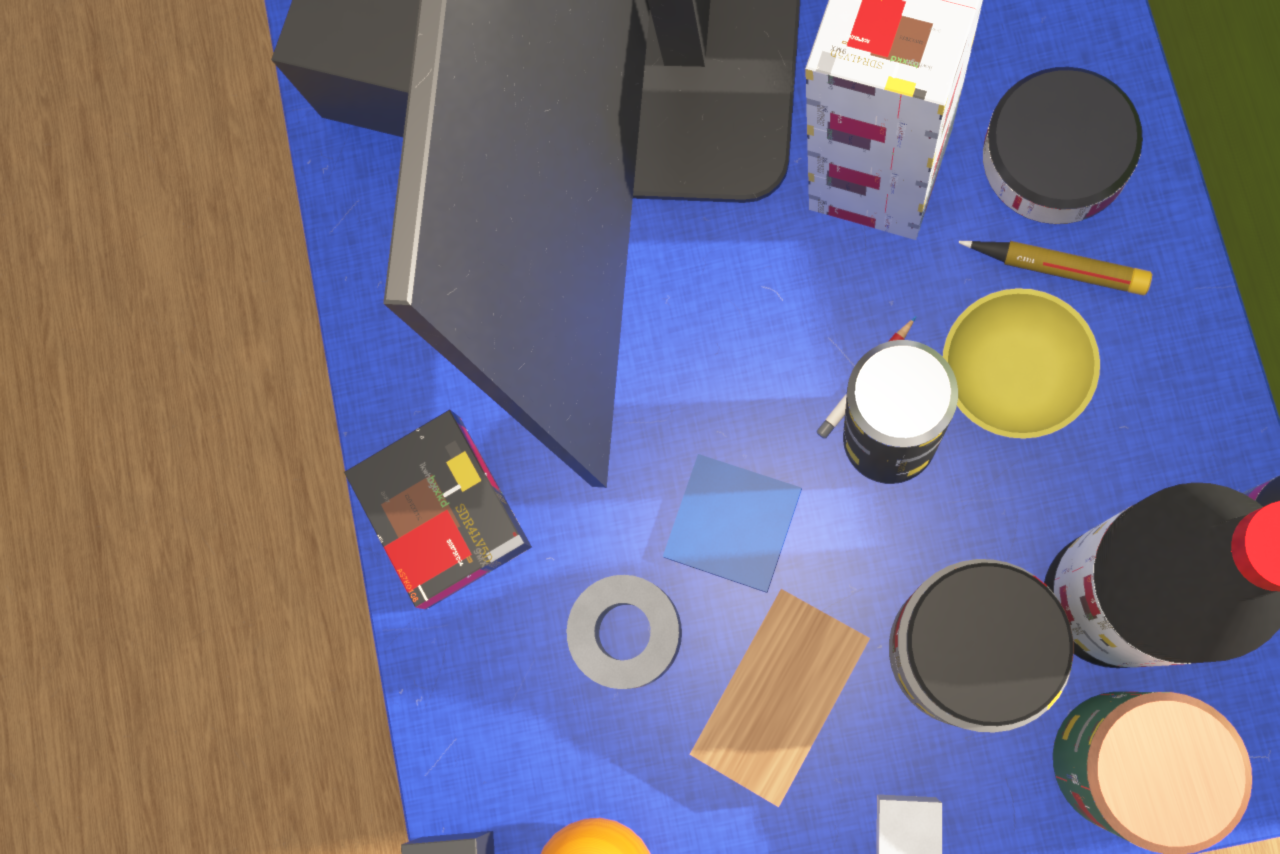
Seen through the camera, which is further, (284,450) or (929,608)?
(284,450)

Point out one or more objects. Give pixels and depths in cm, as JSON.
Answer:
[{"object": "box", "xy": [884, 106], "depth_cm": 65.8}, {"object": "jar", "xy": [982, 646], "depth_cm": 65.8}]

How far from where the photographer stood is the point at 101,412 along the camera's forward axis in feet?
6.147

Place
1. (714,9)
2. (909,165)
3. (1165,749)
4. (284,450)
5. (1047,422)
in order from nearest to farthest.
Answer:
(1165,749) → (909,165) → (1047,422) → (714,9) → (284,450)

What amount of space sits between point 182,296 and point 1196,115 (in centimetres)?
127.5

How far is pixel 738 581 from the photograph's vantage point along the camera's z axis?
795 mm

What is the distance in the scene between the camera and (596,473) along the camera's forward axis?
71.2 centimetres

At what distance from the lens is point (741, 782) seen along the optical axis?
2.471 feet

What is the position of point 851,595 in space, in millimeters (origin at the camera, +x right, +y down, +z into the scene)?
(119, 95, 794)

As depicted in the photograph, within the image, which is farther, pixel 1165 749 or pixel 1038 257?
pixel 1038 257

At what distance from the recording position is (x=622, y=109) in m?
0.723

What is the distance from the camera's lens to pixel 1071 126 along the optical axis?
31.15 inches

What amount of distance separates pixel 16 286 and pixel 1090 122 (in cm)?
158.4

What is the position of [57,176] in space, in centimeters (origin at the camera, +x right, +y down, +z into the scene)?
(-80.7, -34.7, 194.6)

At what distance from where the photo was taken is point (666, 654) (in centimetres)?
78.2

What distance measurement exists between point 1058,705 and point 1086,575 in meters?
0.146

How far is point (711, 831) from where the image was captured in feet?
2.559

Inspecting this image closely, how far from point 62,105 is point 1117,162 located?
63.97 inches
